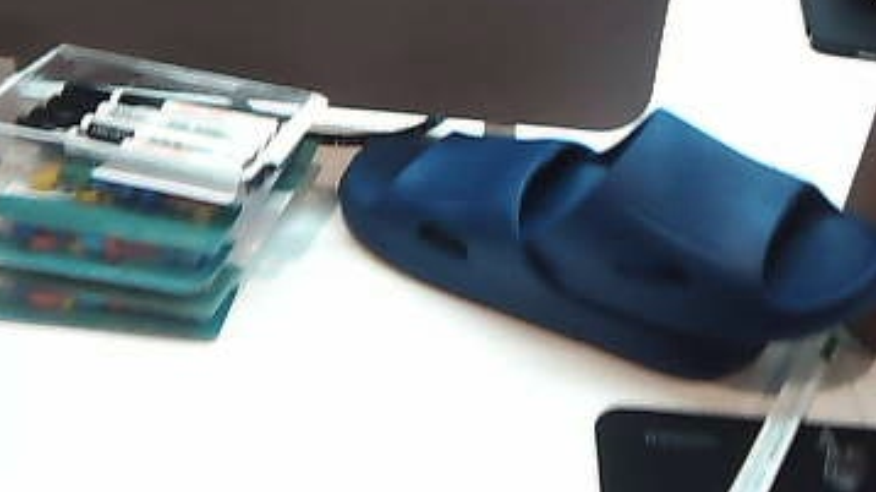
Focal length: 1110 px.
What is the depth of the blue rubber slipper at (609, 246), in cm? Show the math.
True size: about 13.0 cm
Opposite edges: (576, 335), (661, 111)
Apparent size = sqrt((661 - 576)^2 + (335 - 111)^2) = 240 px
Depth = focal length * true size / apparent size = 1110 * 13.0 / 240 = 60.1 cm
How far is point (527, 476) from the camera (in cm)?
52.7
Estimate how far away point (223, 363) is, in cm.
57.6
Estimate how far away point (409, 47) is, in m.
0.745
